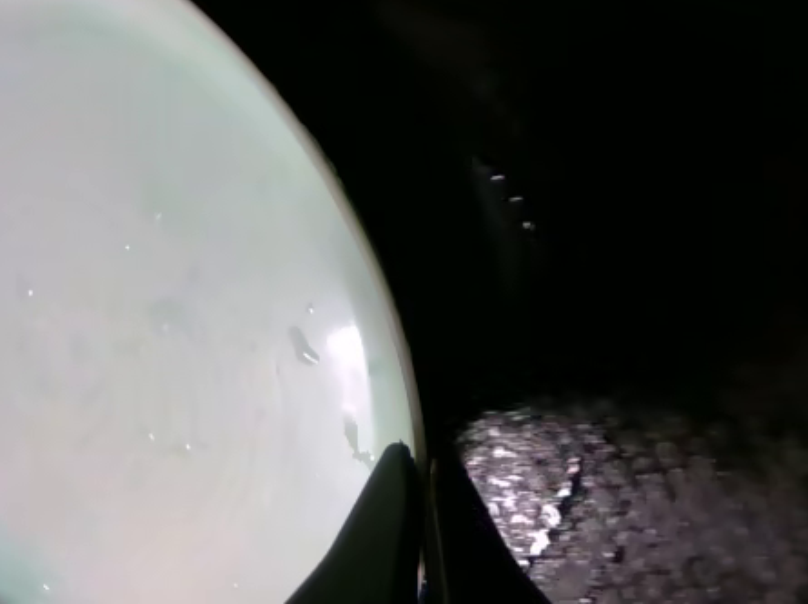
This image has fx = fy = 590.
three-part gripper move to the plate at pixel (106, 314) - Left by 64 mm / up by 12 mm / forward by 36 mm
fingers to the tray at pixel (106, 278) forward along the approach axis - 38 mm
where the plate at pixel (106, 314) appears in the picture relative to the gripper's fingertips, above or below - Above
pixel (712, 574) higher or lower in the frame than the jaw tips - Lower
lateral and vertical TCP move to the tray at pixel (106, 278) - Left by 63 mm / up by 20 mm
